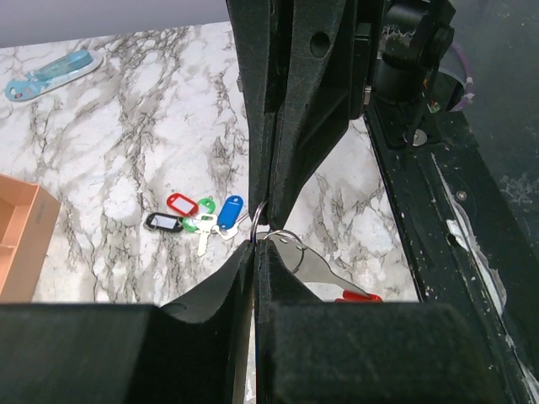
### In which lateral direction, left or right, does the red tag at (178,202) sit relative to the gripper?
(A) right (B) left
(B)

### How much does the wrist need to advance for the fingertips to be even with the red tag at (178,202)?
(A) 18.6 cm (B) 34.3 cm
(A)

